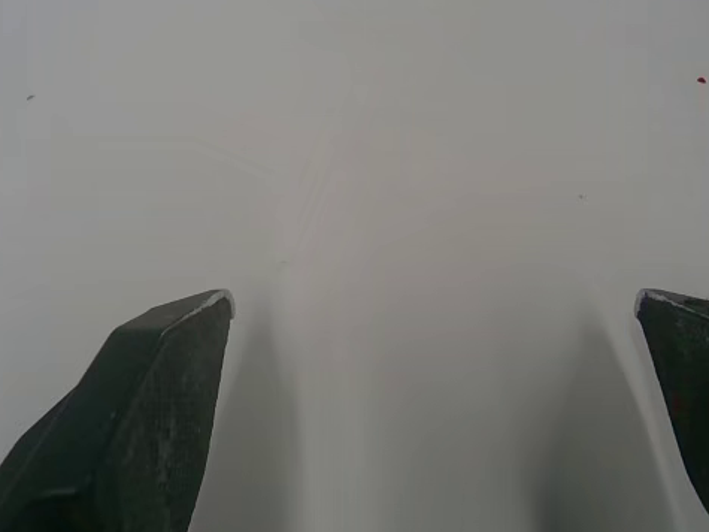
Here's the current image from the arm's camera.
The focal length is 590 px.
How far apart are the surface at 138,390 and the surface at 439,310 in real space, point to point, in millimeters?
70
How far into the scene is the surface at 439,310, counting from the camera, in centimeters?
12.2
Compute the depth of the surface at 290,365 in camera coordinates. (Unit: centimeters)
12.1
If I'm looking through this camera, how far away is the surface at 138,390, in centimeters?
6.6
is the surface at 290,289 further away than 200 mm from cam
no
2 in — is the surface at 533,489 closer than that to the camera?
no
